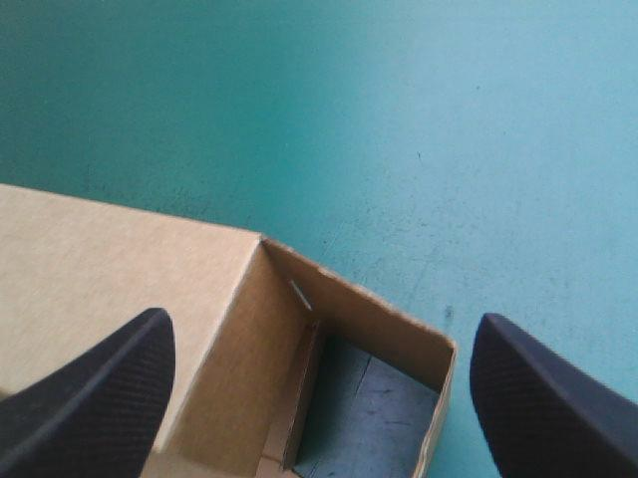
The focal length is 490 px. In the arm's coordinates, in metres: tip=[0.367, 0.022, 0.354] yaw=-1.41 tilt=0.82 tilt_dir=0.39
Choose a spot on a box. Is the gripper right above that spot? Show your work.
Box: at (253, 308)
Where the gripper would land: (401, 413)
Offset right in the picture ≈ -0.075 m
Offset up in the picture ≈ 0.051 m
Picture right, in the arm's axes = (cos(yaw), sin(yaw)) = (cos(-1.41), sin(-1.41)) = (0.160, -0.987)
Picture up, in the arm's axes = (-sin(yaw), cos(yaw)) = (0.987, 0.160)
Move = offset right × picture right + offset up × picture up = -0.075 × (0.160, -0.987) + 0.051 × (0.987, 0.160) = (0.038, 0.082) m
Goal = tip + move = (0.367, 0.022) + (0.038, 0.082) = (0.405, 0.104) m
Distance to move = √(0.038² + 0.082²) = 0.090 m
Lined up (within 0.02 m)? 0.090 ≥ 0.02, so no
